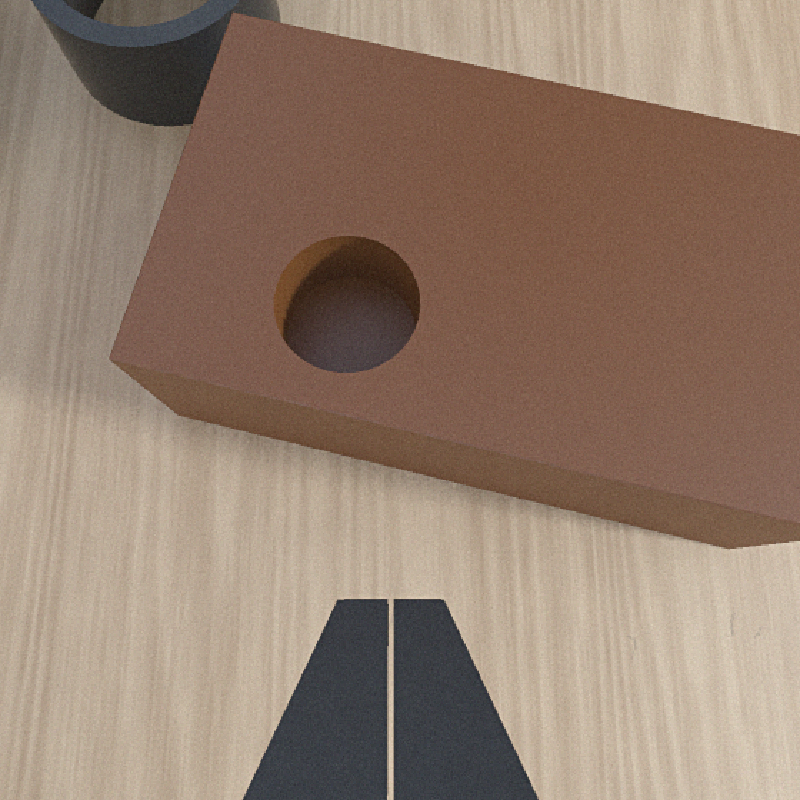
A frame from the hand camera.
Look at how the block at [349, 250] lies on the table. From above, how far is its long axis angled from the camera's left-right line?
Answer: 14°
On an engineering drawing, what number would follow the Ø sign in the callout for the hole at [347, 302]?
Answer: 1.7 inches
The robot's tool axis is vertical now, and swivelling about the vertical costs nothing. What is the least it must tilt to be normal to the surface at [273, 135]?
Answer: 0°
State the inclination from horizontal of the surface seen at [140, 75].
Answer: 90°
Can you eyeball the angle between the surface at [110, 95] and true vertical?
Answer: 0°
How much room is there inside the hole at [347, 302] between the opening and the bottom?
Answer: 1.2 inches
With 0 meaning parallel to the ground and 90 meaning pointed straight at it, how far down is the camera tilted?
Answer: 76°
